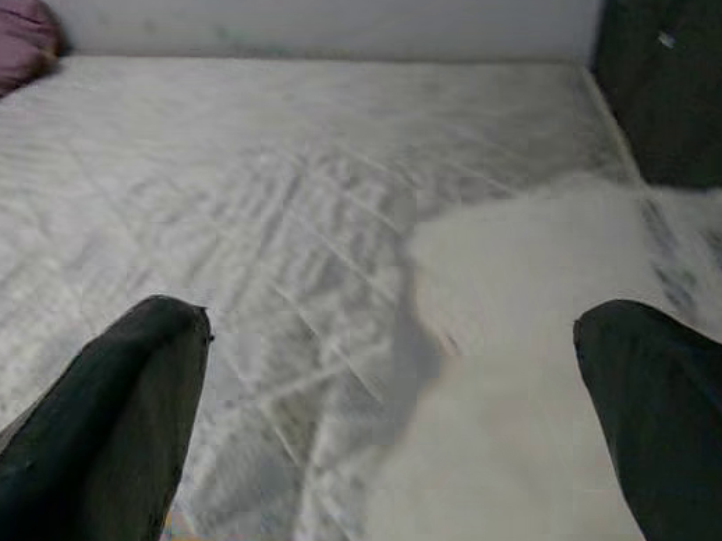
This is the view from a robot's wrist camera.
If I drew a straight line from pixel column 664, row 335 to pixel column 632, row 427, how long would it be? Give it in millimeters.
15 mm
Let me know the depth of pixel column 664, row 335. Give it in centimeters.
8.3 cm
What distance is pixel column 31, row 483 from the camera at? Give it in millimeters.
54 mm
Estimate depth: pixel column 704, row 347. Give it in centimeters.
7.9 cm
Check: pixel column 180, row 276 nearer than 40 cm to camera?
no
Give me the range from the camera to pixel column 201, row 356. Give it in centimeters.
10.0 cm
